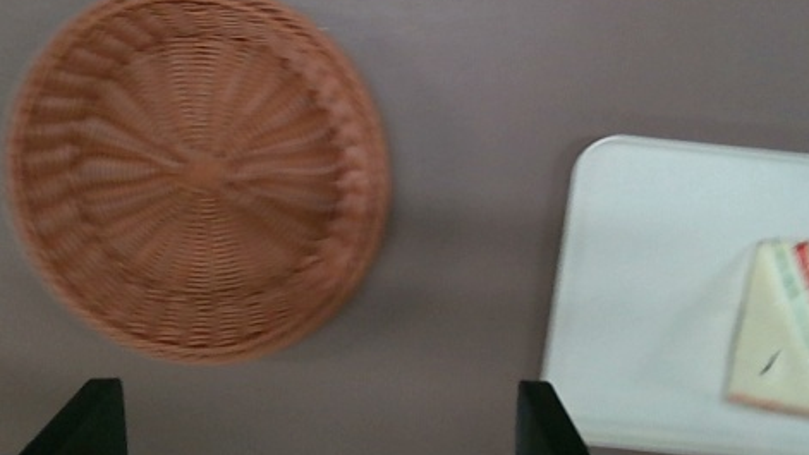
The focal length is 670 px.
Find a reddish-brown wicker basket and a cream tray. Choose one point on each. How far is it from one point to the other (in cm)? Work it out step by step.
Reddish-brown wicker basket: pixel (191, 169), depth ≈ 54.2 cm
Cream tray: pixel (646, 272), depth ≈ 55.6 cm
Offset across the image ≈ 38.6 cm
Depth offset = 55.6 − 54.2 = 1.4 cm
Distance = √(offset across the image² + depth offset²) = √(38.6² + 1.4²) = 38.6 cm
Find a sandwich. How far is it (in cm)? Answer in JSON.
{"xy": [801, 330], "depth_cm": 55.8}
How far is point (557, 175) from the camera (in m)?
0.549
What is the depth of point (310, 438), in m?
0.589
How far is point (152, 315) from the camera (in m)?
0.541
